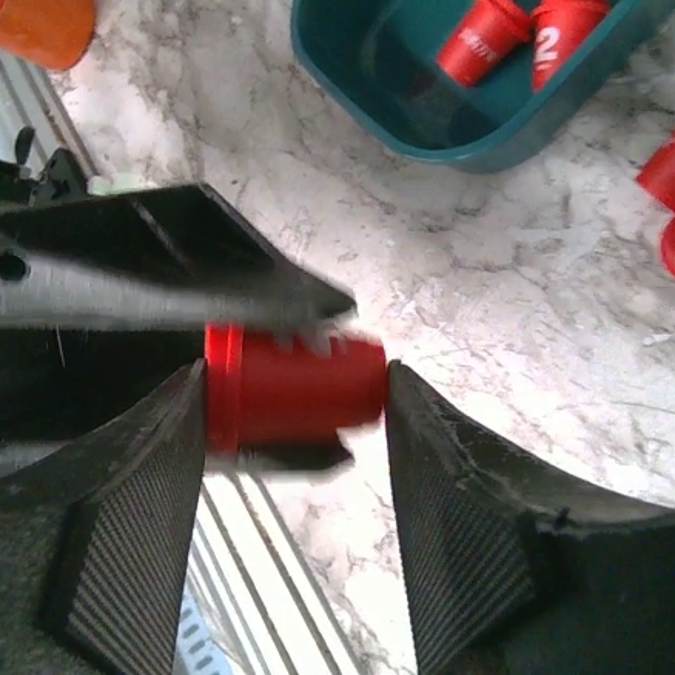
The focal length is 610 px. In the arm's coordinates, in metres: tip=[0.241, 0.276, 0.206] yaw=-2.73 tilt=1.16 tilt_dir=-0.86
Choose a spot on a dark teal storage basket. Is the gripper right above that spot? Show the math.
Dark teal storage basket: at (373, 13)
Spot straight below the gripper: (284, 381)
Error right in the picture ≈ -0.059 m (measured in the arm's xy plane; from this camera angle, the point appears right of the landing spot)
Error up in the picture ≈ 0.232 m
Picture right, in the arm's axes = (cos(yaw), sin(yaw)) = (cos(-2.73), sin(-2.73)) = (-0.916, -0.400)
Picture up, in the arm's axes = (-sin(yaw), cos(yaw)) = (0.400, -0.916)
Move = error right × picture right + error up × picture up = -0.059 × (-0.916, -0.400) + 0.232 × (0.400, -0.916) = (0.147, -0.189) m
Goal = tip + move = (0.241, 0.276) + (0.147, -0.189) = (0.388, 0.087) m
Length of the move = √(0.147² + (-0.189)²) = 0.239 m
Lined up (within 0.02 m)? 0.239 ≥ 0.02, so no
